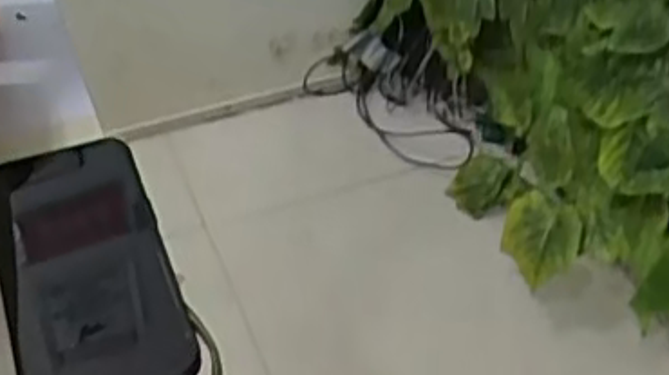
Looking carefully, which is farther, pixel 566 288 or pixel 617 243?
pixel 566 288

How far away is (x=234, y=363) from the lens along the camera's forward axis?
1.295 meters

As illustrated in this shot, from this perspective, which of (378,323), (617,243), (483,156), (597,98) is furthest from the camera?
(483,156)

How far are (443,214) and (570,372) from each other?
29.6cm

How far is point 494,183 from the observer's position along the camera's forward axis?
151.2cm

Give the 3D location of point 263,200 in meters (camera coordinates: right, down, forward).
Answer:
(-0.108, 0.019, 1.522)

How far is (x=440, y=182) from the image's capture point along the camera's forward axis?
1.548m

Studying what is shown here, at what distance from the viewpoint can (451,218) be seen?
58.56 inches

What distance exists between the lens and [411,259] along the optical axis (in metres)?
1.432

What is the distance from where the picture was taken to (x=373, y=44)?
66.67 inches

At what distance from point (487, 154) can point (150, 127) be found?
1.919 ft

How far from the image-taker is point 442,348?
1342 millimetres

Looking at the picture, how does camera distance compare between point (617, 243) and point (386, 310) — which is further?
point (386, 310)

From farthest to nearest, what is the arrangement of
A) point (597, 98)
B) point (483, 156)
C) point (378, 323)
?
point (483, 156) > point (378, 323) > point (597, 98)

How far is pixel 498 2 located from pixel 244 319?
54.8 cm

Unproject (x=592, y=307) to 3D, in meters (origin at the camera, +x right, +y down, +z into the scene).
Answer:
(0.337, 0.156, 1.373)

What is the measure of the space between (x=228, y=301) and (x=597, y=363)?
18.81 inches

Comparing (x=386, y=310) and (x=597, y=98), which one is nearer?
(x=597, y=98)

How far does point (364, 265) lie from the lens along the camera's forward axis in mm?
1432

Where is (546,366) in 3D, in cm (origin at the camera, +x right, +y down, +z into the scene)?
(26.7, 22.6, 132.0)

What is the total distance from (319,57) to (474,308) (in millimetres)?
576

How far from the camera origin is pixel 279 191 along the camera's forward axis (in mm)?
1541

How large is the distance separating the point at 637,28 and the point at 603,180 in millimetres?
192
